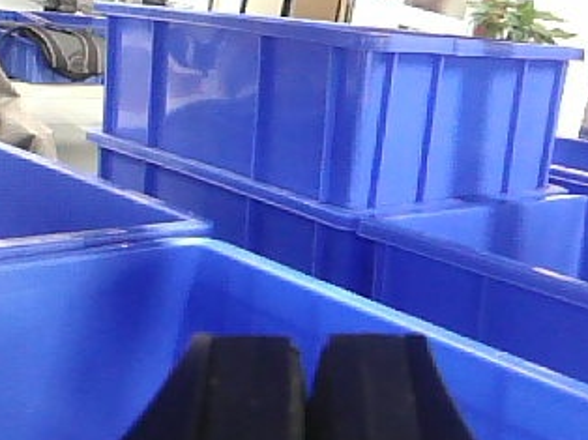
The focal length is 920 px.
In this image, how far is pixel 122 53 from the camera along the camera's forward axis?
0.951 meters

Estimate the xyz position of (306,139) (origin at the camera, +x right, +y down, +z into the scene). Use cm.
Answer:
(1.1, -7.1, 80.4)

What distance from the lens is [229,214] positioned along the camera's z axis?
870mm

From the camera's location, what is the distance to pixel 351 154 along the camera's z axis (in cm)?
77.3

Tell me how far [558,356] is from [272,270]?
20.2 cm

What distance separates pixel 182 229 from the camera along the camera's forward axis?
2.029 feet

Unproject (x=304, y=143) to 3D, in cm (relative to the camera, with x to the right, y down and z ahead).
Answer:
(0.9, -6.8, 80.6)

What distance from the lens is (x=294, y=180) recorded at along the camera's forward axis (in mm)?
820

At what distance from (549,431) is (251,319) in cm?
20.8

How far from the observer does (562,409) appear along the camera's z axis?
0.418m

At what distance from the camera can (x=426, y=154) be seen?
0.824 m

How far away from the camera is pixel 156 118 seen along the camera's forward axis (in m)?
0.938

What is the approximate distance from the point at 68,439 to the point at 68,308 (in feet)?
0.280

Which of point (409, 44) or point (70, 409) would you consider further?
point (409, 44)

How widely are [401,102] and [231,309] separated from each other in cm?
28.7

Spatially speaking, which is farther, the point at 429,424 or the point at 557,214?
the point at 557,214

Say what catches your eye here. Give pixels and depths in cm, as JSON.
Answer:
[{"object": "taller ribbed crate", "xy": [330, 117], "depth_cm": 78.0}]
